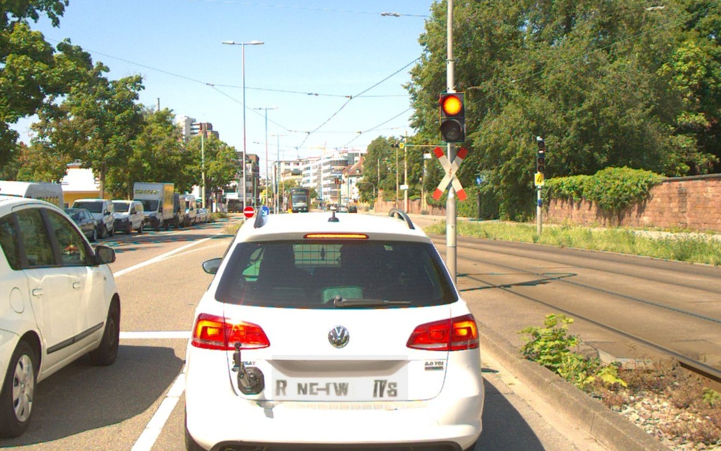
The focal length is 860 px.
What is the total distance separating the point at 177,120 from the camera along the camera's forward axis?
239 feet

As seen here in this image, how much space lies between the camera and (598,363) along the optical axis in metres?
8.02

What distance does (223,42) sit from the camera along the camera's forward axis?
1897 inches

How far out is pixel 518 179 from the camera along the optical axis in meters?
53.6

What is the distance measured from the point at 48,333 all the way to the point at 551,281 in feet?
35.0

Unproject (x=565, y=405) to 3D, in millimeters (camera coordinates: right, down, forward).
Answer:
(1546, 1288, 6641)

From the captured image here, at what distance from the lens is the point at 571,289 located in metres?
13.8

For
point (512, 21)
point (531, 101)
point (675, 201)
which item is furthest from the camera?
point (512, 21)

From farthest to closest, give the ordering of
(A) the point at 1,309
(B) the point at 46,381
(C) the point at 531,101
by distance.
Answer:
(C) the point at 531,101, (B) the point at 46,381, (A) the point at 1,309

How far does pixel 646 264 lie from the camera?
1927 centimetres

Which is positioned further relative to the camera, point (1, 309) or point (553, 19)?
point (553, 19)

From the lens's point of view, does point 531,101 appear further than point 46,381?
Yes

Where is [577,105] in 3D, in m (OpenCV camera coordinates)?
(12.81, -6.73, 51.64)

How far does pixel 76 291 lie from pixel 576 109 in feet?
154

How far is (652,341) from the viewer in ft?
29.3

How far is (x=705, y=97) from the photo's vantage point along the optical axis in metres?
78.5

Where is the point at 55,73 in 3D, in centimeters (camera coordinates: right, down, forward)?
(-1201, -569, 3343)

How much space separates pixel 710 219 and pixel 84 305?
2875 centimetres

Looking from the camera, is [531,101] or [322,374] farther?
[531,101]

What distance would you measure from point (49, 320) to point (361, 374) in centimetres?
270

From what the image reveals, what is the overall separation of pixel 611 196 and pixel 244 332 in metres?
37.2

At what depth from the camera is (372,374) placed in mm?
4470

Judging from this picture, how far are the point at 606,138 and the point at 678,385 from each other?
46.5 meters
